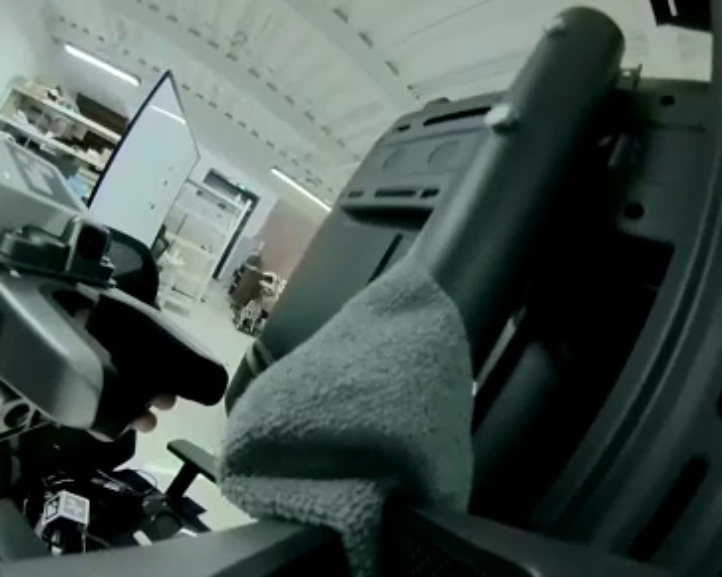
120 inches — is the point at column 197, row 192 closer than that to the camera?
no
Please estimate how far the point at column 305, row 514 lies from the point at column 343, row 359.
2.1 inches
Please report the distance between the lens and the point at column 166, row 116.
44.0 inches
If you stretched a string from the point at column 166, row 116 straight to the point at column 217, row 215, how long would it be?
136.5 inches
